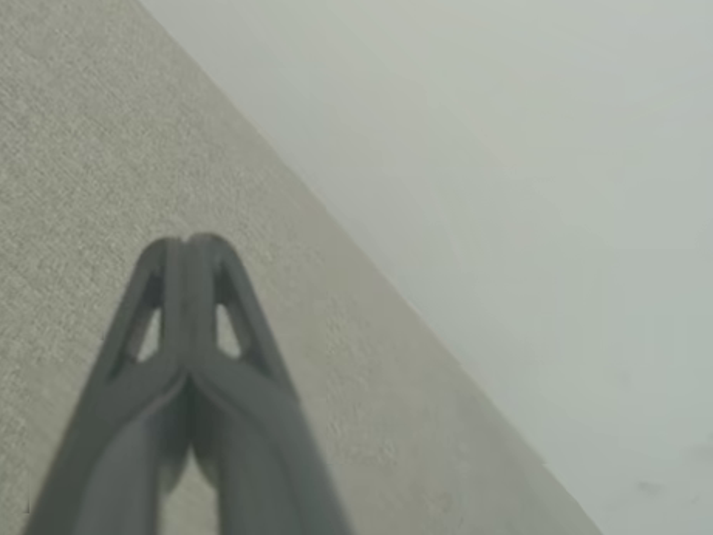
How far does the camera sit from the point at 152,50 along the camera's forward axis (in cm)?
35.3

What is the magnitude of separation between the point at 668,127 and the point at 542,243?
152mm

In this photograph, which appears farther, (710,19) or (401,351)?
(710,19)

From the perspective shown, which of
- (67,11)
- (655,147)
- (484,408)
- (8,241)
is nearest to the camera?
(8,241)

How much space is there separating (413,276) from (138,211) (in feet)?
1.715

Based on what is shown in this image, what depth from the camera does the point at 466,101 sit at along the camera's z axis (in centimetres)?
66.2

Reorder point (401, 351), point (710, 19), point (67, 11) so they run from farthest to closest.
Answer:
point (710, 19)
point (401, 351)
point (67, 11)

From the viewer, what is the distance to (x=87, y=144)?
27.3 centimetres

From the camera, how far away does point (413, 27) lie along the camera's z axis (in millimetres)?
618

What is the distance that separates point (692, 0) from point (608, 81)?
8.4cm

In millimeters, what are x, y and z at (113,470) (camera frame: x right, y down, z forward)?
(-22, 19, 69)

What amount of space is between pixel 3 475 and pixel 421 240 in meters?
0.594

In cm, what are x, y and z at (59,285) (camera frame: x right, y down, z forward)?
(-9.3, 0.6, 22.9)

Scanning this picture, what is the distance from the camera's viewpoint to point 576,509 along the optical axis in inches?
23.67

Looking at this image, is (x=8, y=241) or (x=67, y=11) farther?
(x=67, y=11)

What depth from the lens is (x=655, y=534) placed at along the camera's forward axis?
106.9 cm

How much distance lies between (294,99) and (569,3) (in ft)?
0.760

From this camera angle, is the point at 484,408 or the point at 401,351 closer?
the point at 401,351

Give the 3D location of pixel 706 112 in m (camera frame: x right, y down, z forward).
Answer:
(0.289, -0.132, 0.676)

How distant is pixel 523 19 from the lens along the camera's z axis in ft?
2.024

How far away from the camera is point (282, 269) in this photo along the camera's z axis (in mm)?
361

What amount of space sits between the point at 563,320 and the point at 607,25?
0.319 m

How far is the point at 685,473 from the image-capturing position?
0.989m
